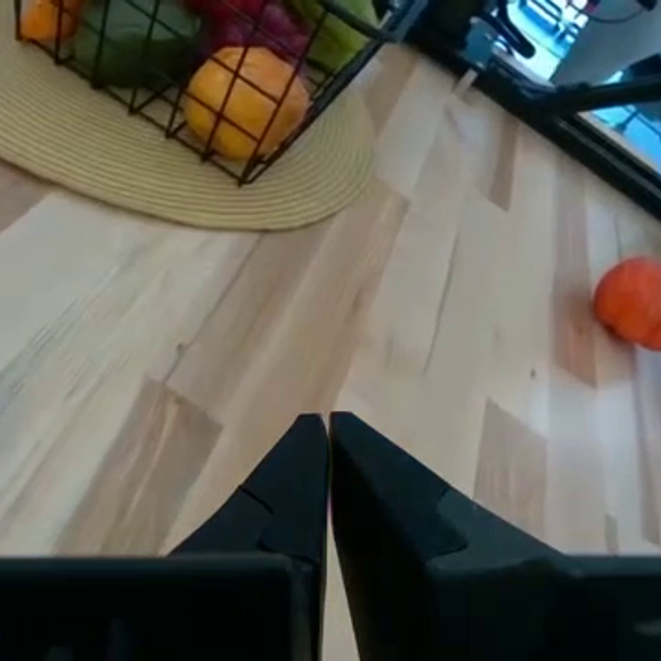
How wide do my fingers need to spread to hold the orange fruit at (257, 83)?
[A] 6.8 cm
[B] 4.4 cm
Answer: [A]
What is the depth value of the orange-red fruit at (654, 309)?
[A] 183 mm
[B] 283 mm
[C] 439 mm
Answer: [C]
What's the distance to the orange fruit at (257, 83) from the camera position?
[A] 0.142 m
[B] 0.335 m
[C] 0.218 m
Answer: [B]
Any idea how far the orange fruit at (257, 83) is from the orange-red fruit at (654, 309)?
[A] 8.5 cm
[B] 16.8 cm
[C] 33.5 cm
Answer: [C]
